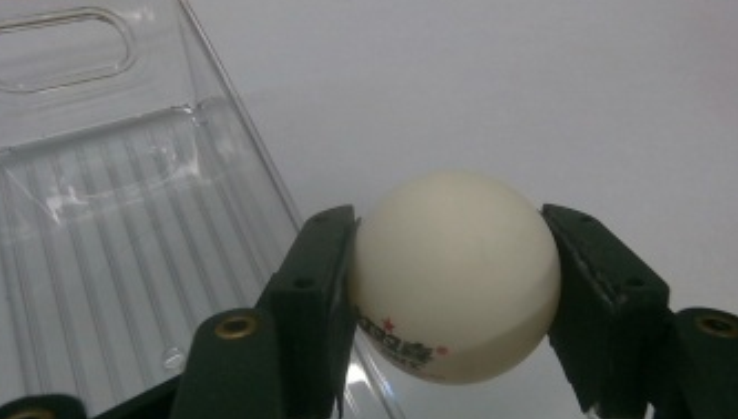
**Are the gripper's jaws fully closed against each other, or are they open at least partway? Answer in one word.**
Open

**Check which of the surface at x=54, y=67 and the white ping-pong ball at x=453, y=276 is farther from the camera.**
The surface at x=54, y=67.

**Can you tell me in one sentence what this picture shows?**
A dark gripper holds a white ball with small printed markings between its two fingers, next to a clear plastic container on a pale surface.

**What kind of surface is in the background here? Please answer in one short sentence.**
It is a plain, pale white or light grey surface.

